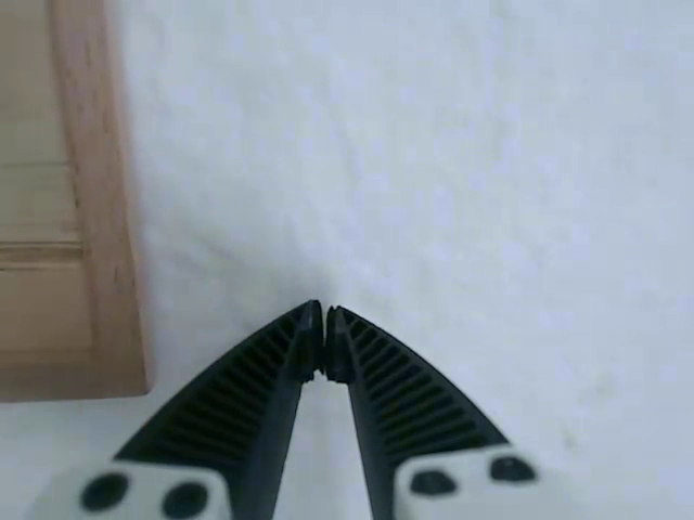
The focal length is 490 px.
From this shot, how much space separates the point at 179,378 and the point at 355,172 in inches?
2.72

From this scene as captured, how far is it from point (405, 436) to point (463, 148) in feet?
0.227

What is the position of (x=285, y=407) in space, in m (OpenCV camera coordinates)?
(-0.015, 0.030, 0.101)

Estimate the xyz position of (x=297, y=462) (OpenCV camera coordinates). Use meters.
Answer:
(-0.017, 0.056, 0.135)

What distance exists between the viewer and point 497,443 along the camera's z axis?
0.085 meters

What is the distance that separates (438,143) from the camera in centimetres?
11.8

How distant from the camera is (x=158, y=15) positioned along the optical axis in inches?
4.18

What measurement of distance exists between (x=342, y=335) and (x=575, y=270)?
0.065 m

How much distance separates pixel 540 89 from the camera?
11.8 cm

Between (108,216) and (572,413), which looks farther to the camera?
(572,413)

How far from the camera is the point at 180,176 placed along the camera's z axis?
0.114 meters

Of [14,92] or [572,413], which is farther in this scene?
[572,413]

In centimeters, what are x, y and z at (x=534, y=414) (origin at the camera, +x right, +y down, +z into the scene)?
(4.9, 4.3, 13.8)

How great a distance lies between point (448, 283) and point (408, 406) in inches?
1.69

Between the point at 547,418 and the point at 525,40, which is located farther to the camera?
the point at 547,418

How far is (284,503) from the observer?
0.451ft

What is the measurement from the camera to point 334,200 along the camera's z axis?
11.9 cm

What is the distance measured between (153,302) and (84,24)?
0.208 ft

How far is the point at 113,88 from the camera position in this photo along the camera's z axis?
0.348 feet

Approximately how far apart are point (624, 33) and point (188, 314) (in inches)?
4.96

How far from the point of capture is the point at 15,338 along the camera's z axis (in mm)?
117
